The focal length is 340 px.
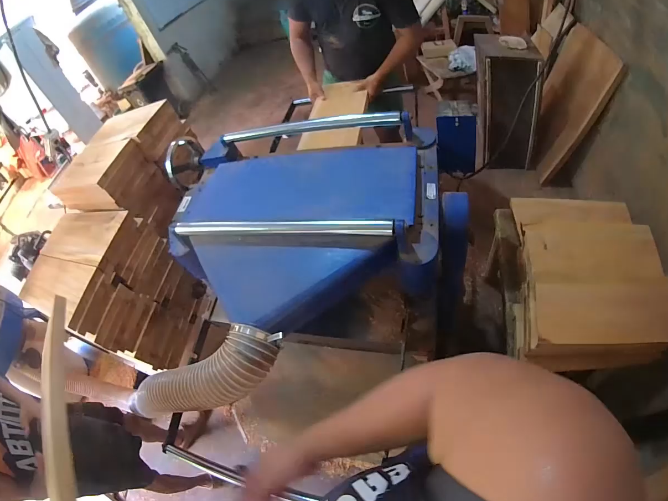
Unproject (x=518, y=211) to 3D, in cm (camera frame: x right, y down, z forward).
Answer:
(64.3, -13.2, 105.0)

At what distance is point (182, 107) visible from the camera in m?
2.83

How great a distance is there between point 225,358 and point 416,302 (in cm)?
47.5

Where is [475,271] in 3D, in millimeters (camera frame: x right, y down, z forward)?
(681, 101, 1533)

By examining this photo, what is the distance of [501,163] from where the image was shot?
5.631 feet

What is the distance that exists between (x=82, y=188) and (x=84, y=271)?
0.962 ft

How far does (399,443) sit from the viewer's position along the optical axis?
1.269 feet

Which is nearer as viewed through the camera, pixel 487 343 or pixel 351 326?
pixel 351 326

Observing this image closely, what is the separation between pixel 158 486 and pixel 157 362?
1.637 feet

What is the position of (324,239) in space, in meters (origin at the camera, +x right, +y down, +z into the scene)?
(-0.019, -0.021, 0.675)

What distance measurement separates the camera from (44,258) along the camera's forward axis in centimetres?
95.8

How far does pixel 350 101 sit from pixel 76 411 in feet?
4.96

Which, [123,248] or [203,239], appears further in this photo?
[123,248]

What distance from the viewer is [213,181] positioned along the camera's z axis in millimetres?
951

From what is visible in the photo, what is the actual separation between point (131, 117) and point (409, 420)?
127.9cm

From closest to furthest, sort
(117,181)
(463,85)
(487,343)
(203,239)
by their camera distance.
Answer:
1. (203,239)
2. (117,181)
3. (487,343)
4. (463,85)

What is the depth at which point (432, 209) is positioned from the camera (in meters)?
0.73

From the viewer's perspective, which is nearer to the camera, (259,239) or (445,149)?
(259,239)

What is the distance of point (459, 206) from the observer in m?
0.76

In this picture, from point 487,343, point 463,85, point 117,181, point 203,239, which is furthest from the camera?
point 463,85

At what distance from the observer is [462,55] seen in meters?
2.03

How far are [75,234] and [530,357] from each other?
5.012ft

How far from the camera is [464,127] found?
2.625 feet
